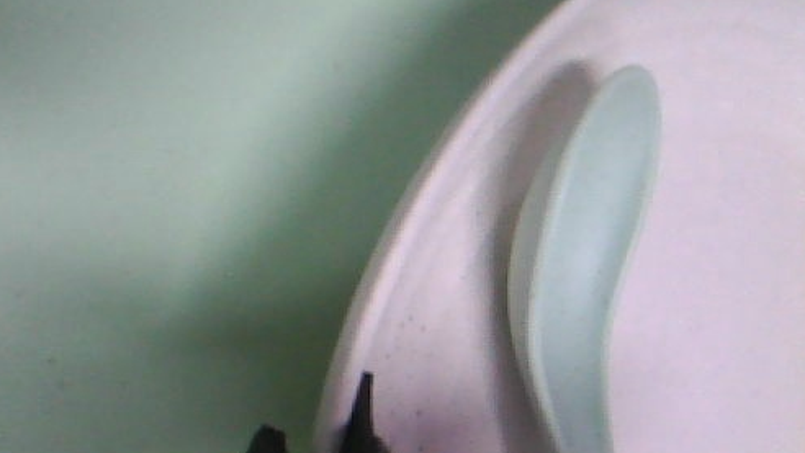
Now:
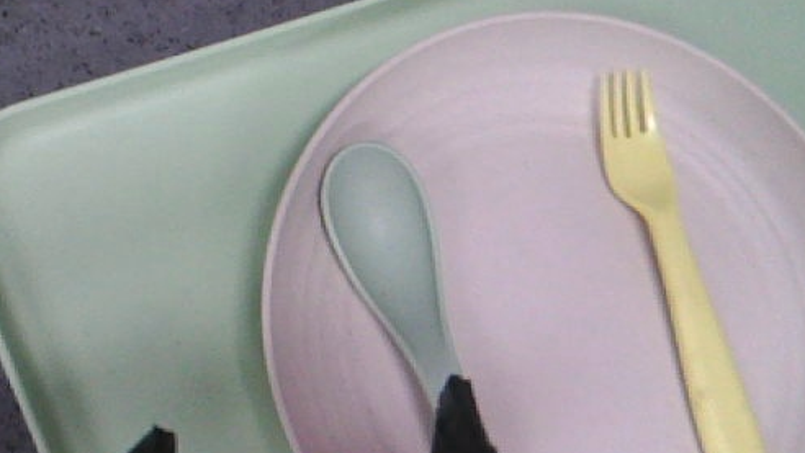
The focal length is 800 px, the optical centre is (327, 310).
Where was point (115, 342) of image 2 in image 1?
out of view
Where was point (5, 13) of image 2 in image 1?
out of view
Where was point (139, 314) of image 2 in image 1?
[21, 318]
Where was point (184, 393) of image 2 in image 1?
out of view
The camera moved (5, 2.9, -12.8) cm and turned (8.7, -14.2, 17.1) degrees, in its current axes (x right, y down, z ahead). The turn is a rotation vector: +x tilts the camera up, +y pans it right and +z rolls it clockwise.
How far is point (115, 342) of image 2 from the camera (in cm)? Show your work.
Match in image 1: out of view, so can't triangulate
Estimated depth ≈ 26.1 cm
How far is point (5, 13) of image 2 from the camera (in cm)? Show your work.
Match in image 1: out of view, so can't triangulate
Estimated depth ≈ 28.1 cm
